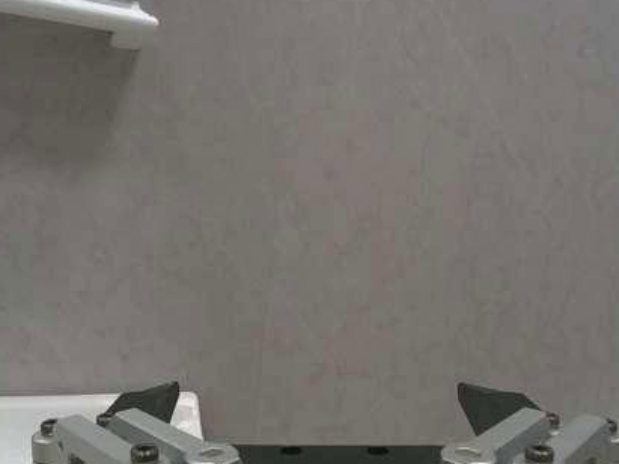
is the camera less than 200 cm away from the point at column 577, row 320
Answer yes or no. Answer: Yes
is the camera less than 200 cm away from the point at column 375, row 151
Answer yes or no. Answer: Yes
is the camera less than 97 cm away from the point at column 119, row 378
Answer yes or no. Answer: Yes
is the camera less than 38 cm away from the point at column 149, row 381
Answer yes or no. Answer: No
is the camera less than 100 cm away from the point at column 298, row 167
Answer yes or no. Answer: Yes
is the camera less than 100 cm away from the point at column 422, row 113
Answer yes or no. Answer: Yes
